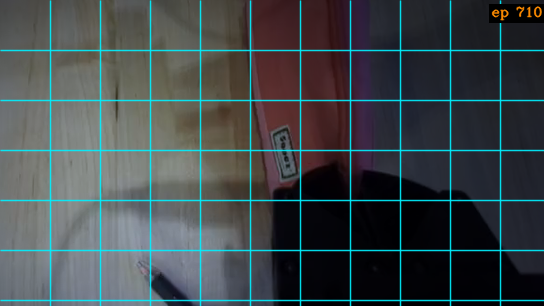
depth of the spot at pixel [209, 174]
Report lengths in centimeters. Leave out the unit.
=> 26.8
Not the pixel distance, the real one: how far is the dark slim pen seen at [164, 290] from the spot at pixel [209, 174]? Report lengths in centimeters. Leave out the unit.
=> 8.9
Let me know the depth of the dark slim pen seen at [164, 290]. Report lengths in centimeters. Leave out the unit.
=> 23.9
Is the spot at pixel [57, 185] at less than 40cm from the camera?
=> Yes
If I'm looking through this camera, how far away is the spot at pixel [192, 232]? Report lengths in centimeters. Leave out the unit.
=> 25.7
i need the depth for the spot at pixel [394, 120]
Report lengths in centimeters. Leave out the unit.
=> 29.5
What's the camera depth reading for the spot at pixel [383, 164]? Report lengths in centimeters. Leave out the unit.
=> 28.5
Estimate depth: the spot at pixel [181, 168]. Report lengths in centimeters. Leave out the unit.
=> 26.6
